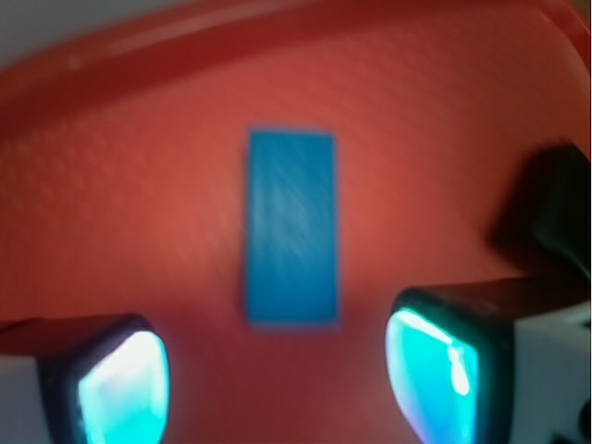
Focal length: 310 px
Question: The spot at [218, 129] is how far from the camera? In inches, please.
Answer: 4.1 inches

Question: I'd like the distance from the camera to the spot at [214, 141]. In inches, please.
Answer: 4.1 inches

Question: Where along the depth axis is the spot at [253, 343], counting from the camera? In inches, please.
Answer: 3.9 inches

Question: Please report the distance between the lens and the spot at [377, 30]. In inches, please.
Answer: 4.6 inches

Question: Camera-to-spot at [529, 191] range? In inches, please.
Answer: 4.4 inches

